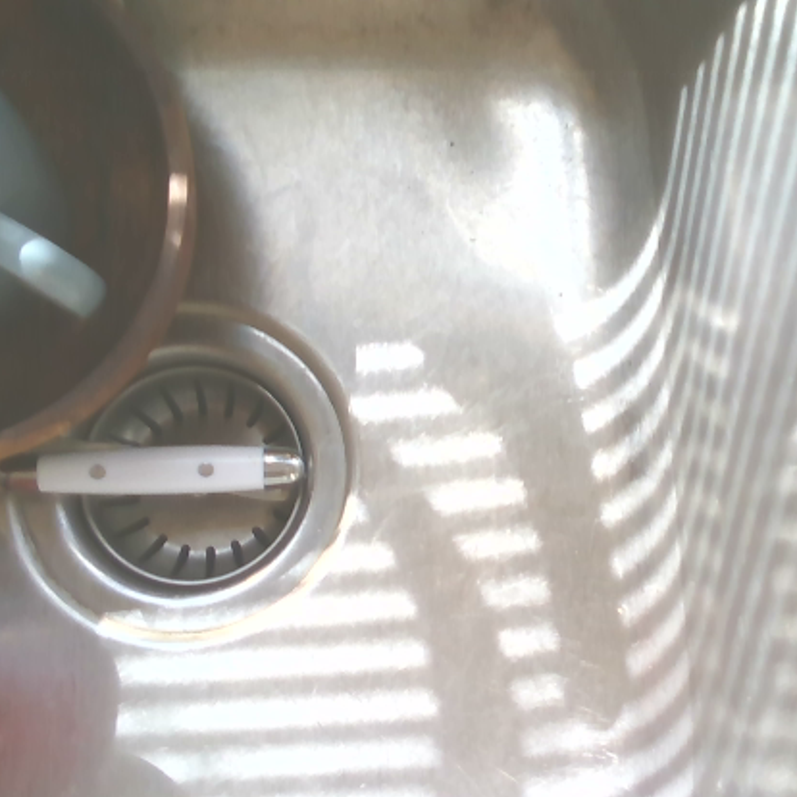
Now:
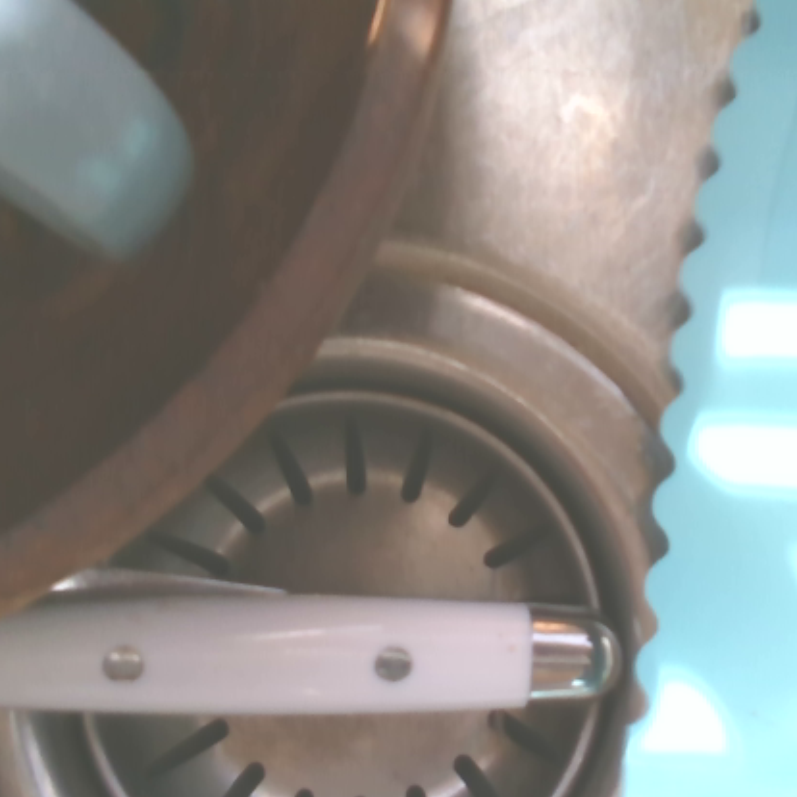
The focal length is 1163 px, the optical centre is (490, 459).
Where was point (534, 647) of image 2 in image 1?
[264, 463]
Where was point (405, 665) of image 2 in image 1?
[210, 470]
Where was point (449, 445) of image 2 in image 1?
[236, 388]
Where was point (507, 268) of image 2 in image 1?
[256, 313]
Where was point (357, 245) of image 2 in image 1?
[163, 309]
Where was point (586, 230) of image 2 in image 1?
[288, 295]
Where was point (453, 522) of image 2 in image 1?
[248, 425]
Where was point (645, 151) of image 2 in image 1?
[312, 261]
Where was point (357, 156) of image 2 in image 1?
[161, 280]
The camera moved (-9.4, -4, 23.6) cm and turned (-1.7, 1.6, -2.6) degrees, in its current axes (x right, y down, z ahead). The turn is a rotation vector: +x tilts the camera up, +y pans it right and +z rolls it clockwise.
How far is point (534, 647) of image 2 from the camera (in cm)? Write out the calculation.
In image 1: (264, 463)
Lens distortion: small
With the camera's turn undone = (264, 463) rotated by (1.7, -1.6, 2.6) degrees = (231, 417)
Shift in x = 231 − 534 = -303 px
Pixels from centre = 231 − 490 = -259 px
Depth = (focal length × move right − pixels from centre × move ahead) / shift = (1163 × (-9.4) − (-259) × 23.6) / (-303) = (-10932.2 − (-6112.4)) / (-303) = -4819.8 / (-303) = 15.9 cm
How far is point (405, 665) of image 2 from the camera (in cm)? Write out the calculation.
In image 1: (210, 470)
Lens distortion: small
With the camera's turn undone = (210, 470) rotated by (1.7, -1.6, 2.6) degrees = (176, 422)
Shift in y = 422 − 665 = -243 px
Pixels from centre = 422 − 459 = -37 px
Depth = (focal length × move down − pixels from centre × move ahead) / shift = (1163 × (-4) − (-37) × 23.6) / (-243) = (-4652 − (-873.2)) / (-243) = -3778.8 / (-243) = 15.6 cm
